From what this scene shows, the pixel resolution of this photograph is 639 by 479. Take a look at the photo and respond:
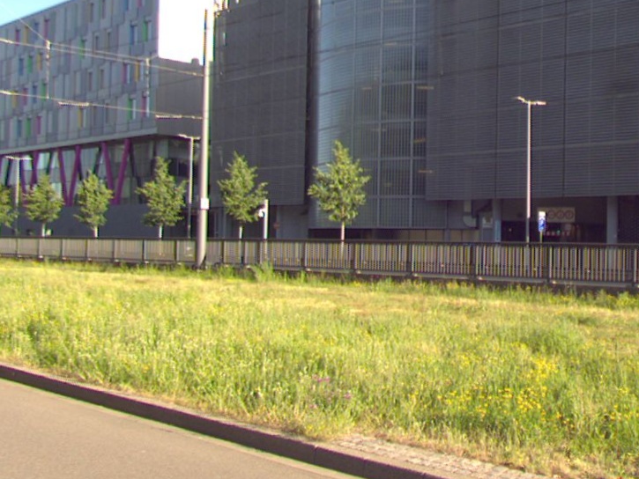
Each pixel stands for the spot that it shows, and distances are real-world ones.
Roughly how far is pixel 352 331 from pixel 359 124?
5271 cm

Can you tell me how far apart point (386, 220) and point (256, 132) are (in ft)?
64.2

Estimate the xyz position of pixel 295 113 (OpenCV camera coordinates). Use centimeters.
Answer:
(-180, -1053, 7606)

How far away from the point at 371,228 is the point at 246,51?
2279 centimetres

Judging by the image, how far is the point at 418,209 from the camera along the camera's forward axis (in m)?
62.1

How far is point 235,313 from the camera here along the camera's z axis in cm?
1581

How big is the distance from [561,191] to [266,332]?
42.6 meters

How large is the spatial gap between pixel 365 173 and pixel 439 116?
24.7 feet

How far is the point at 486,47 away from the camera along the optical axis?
57.2 metres

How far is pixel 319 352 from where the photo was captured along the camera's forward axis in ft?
34.0

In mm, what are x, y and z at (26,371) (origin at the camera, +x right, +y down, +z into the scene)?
(-3081, 1371, 10099)

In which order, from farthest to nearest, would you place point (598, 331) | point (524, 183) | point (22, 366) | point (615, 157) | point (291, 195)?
point (291, 195) > point (524, 183) > point (615, 157) > point (598, 331) > point (22, 366)

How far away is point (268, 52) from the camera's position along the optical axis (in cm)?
7755

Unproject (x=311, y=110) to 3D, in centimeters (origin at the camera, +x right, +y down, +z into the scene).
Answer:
(-45, -1020, 7212)

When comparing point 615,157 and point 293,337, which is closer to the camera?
point 293,337

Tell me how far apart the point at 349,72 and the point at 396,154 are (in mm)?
7755

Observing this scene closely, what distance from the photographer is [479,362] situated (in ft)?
31.4

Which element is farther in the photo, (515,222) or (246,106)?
(246,106)

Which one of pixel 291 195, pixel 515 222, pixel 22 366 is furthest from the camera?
pixel 291 195

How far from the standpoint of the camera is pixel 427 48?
203 feet

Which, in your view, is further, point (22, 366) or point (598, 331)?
point (598, 331)

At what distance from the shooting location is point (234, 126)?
259 ft

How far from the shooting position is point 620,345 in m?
12.4
